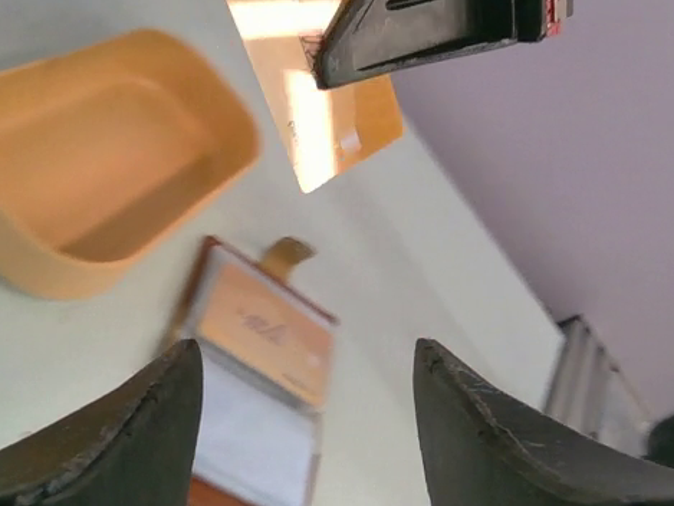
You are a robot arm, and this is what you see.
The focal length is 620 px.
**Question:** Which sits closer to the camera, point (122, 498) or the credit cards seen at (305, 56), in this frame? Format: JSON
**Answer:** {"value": "point (122, 498)"}

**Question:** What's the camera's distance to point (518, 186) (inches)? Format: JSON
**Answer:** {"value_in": 28.3}

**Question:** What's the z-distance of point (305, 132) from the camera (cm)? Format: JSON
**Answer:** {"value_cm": 23.9}

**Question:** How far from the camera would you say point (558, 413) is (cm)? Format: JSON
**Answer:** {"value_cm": 58.0}

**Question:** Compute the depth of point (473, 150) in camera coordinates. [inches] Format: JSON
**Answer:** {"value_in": 28.5}

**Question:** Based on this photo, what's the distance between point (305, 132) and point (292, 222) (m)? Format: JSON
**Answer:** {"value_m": 0.204}

